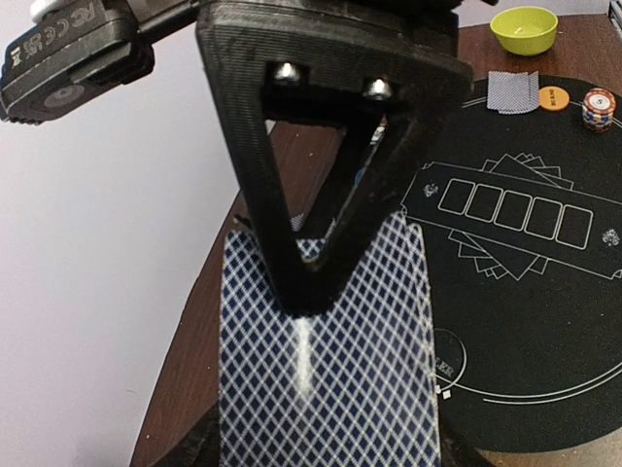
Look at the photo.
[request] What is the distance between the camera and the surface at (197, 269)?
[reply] 58.8 centimeters.
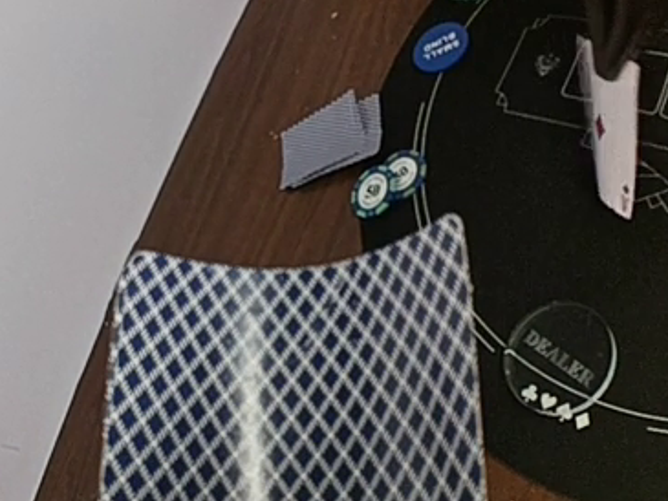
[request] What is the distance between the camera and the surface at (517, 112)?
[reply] 39.5 centimeters.
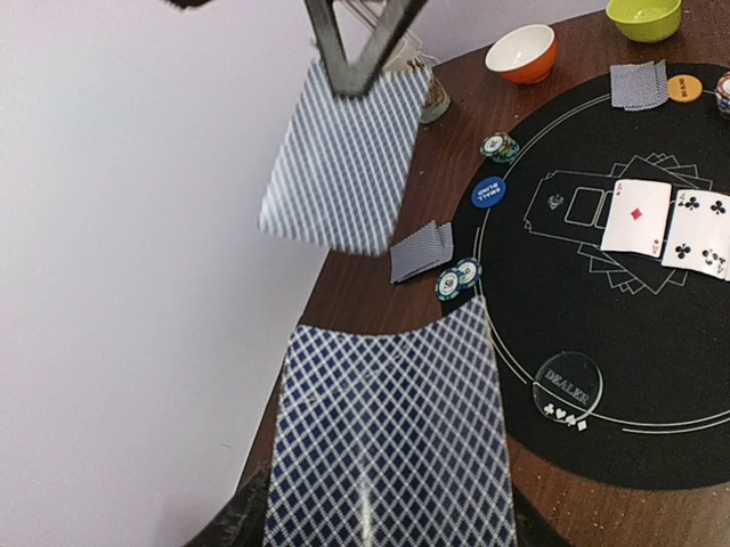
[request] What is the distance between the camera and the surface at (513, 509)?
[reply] 6.4 centimeters.
